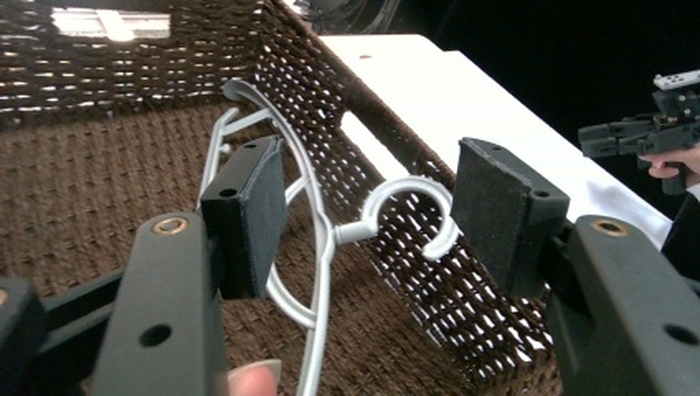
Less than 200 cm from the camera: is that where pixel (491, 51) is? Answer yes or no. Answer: Yes
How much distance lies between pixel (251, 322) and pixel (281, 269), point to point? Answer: 0.046 m
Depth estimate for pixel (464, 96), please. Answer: 0.630 m
